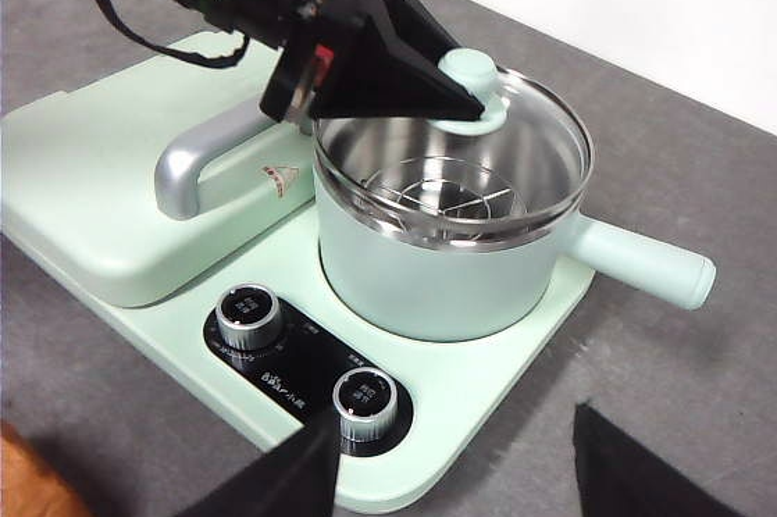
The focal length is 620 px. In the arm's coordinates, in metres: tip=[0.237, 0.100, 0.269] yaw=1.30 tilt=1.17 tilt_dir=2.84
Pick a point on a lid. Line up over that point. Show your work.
Lid: at (489, 182)
Where the gripper would land: below the image
Gap right in the image ≈ 0.032 m
Gap up in the image ≈ 0.267 m
Image right, in the arm's axes = (cos(yaw), sin(yaw)) = (cos(1.30), sin(1.30)) = (0.267, 0.964)
Image up, in the arm's axes = (-sin(yaw), cos(yaw)) = (-0.964, 0.267)
Move = gap right × image right + gap up × image up = 0.032 × (0.267, 0.964) + 0.267 × (-0.964, 0.267) = (-0.249, 0.102) m
New position = tip + move = (0.237, 0.100) + (-0.249, 0.102) = (-0.012, 0.202) m
Length of the move = √((-0.249)² + 0.102²) = 0.269 m
Lined up before the move (within 0.02 m)? 0.269 ≥ 0.02, so no
